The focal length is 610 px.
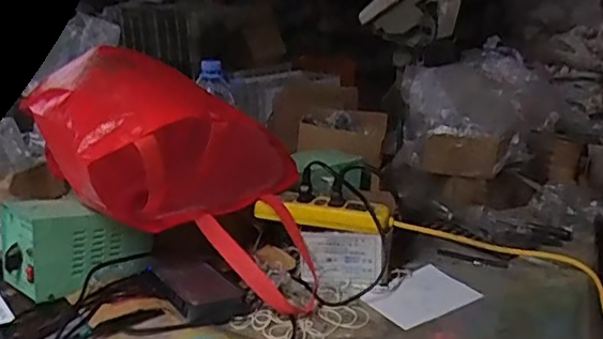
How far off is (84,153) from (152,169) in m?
0.08

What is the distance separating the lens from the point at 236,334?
65.5cm

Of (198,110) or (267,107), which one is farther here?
(267,107)

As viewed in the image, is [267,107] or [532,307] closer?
[532,307]

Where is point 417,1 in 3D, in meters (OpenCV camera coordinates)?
(0.211, -0.307, 1.110)

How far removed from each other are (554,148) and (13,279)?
89.0 cm

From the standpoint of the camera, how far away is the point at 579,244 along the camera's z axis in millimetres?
856

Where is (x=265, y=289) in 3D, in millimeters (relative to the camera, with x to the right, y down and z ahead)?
(-41, 134, 681)

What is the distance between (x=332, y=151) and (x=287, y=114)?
34.48 inches

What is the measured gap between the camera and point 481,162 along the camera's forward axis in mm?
927

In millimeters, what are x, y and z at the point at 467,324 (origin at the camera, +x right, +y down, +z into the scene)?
(186, 174, 679)

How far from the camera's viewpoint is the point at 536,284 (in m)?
0.77

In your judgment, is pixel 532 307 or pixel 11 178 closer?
pixel 532 307

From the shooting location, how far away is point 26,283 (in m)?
0.68

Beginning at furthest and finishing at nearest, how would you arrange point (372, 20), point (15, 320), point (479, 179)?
point (372, 20)
point (479, 179)
point (15, 320)

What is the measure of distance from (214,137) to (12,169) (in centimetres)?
45.4

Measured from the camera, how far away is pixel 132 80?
0.71 m

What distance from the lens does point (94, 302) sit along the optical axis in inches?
26.02

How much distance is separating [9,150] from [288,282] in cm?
54.9

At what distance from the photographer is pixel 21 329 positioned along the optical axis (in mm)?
632

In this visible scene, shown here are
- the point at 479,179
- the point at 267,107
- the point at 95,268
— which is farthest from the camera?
the point at 267,107

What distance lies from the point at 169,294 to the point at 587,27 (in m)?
2.48

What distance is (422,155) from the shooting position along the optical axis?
94.2 centimetres
